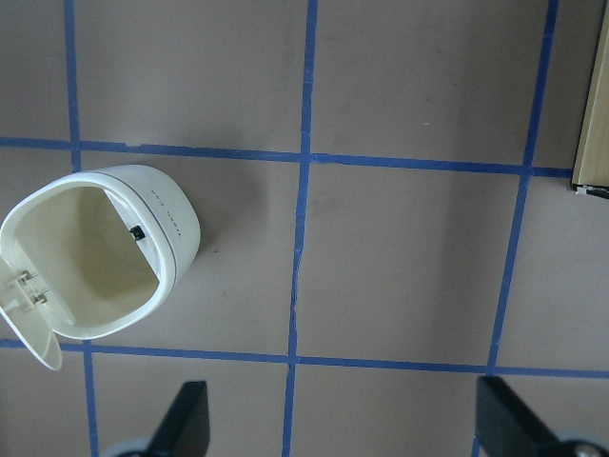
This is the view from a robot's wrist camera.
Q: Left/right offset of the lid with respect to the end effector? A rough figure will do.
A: Probably 235 mm left.
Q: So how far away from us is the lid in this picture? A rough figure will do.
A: The camera is 342 mm from the lid.
